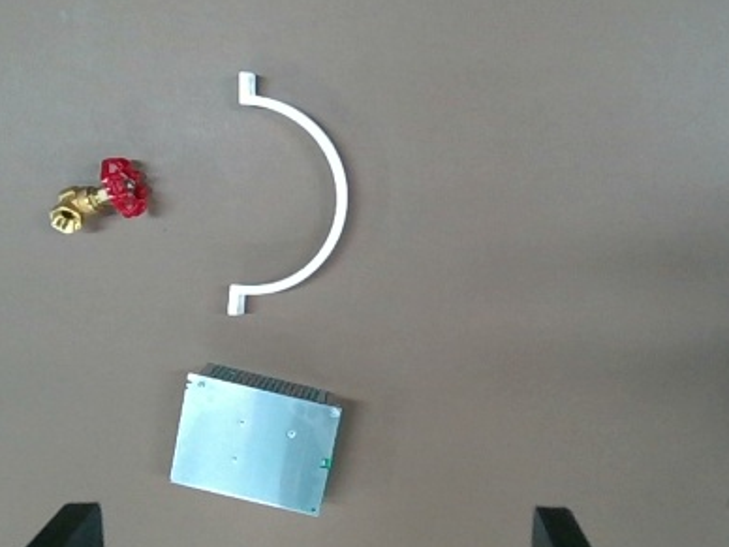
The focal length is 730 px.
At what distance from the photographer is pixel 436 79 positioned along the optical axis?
0.589 meters

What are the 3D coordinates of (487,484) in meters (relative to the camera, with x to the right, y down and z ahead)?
(0.107, 0.184, 0.635)

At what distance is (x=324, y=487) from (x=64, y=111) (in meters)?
0.384

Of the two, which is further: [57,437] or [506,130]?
[57,437]

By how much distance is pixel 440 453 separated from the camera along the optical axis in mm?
634

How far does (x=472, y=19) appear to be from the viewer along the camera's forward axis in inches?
22.85

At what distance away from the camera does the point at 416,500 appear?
0.641 metres

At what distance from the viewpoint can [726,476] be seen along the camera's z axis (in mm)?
622

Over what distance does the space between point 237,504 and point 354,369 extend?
165mm

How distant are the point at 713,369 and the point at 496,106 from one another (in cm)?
28.5

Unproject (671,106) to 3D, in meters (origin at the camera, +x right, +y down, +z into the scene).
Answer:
(0.246, -0.134, 0.581)

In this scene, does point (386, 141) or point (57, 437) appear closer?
point (386, 141)

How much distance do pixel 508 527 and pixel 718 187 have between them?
0.338 m

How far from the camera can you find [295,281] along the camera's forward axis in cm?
59.6

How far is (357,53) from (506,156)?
5.79 inches

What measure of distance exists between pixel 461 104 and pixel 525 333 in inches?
7.78

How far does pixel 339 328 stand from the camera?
2.044 ft

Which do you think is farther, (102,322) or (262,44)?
(102,322)

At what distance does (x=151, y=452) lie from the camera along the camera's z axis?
650 millimetres

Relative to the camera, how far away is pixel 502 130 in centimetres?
59.2

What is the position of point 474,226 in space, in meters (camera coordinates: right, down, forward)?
(0.091, -0.039, 0.604)
